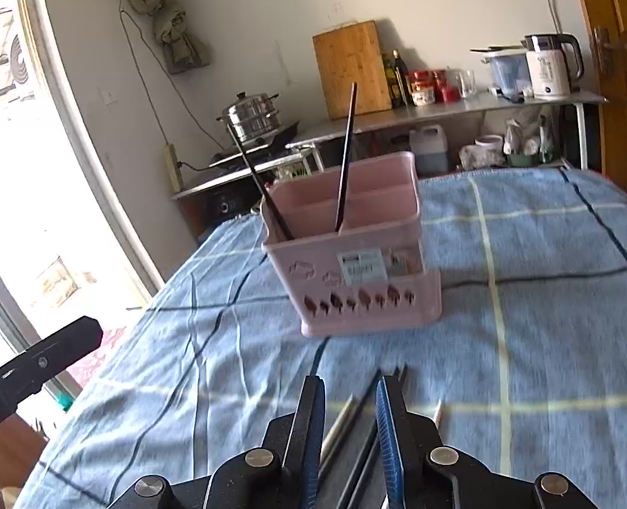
How far does the point at 154,20 sit from the point at 544,263? (in centimeters) Round it. Return JSON.
Answer:
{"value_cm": 206}
How far from the point at 288,445 is the point at 124,234? (in centimeters) Round it. Return JSON.
Answer:
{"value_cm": 165}
what's the gap in depth from the point at 288,445 to the point at 154,20
(in centimeters) Round it. Return JSON.
Answer:
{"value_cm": 142}
Say the depth of the point at 335,486. (in centimeters) Round it. Return JSON.
Answer:
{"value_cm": 21}
Distance from camera to the point at 487,57: does it exceed 200 centimetres? Return JSON.
Answer:
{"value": false}
From the camera's viewpoint, is the point at 124,234 closer in than the point at 544,263? Return JSON.
Answer:
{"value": false}
depth of the point at 117,492
(in centimeters) Round it. Return JSON.
Answer:
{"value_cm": 26}
If you measured straight from the point at 117,492 to the point at 487,57 with a ruler, what would you get? (in centimeters) Round it. Return JSON.
Answer:
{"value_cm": 161}
